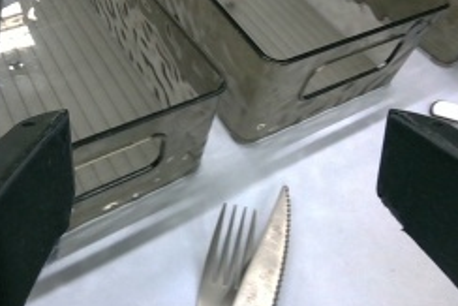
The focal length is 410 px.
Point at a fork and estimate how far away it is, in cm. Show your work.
Pixel: (229, 254)
Edges: (205, 262), (242, 273)
Size in the image = sqrt((242 - 205)**2 + (273 - 262)**2) = 39 px
Physical size ~ 2.0 cm
Depth = focal length * physical size / size in the image = 410 * 2.0 / 39 = 21.0 cm
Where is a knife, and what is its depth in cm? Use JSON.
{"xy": [259, 275], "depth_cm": 20.3}
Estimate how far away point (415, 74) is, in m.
0.332
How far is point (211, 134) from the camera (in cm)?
26.7
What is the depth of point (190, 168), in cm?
23.7
